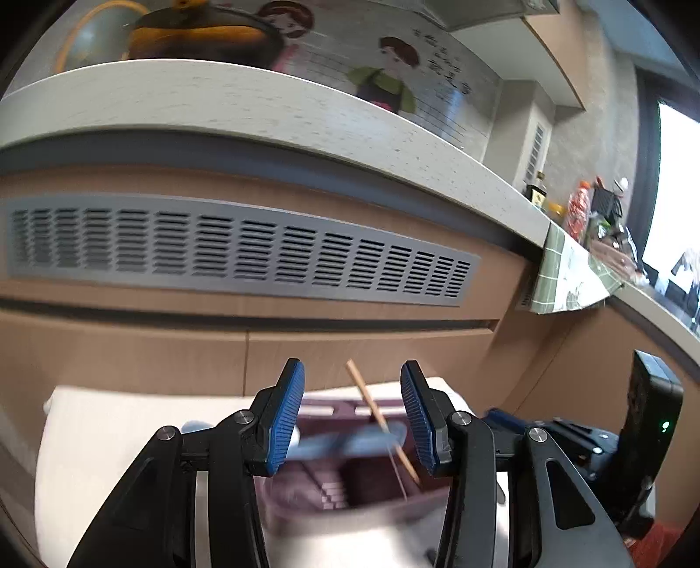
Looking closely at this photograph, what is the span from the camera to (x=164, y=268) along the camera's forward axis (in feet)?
0.62

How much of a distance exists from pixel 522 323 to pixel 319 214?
54.0cm

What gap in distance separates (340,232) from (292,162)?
0.258ft

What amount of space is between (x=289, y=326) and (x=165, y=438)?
0.759 feet

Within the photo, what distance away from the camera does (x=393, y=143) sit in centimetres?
19.8

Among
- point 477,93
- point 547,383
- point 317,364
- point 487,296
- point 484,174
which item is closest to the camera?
point 484,174

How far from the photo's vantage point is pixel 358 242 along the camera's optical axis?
0.849 feet

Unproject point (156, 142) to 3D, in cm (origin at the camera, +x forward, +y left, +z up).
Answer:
(14.0, 14.8, 11.5)

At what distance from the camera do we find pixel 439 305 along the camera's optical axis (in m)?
0.36

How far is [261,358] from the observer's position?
10.92 inches

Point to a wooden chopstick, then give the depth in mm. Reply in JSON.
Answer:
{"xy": [376, 414], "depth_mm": 195}

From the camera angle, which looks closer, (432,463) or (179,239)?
(432,463)

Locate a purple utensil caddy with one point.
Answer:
[306, 507]

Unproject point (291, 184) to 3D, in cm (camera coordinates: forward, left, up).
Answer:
(20.6, 4.9, 9.1)

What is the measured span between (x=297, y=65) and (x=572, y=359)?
3.933 ft

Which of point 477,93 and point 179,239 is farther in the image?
point 477,93

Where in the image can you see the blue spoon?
(350, 441)

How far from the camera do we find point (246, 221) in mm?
205

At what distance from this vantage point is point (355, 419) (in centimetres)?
19.4

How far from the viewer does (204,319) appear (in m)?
0.24
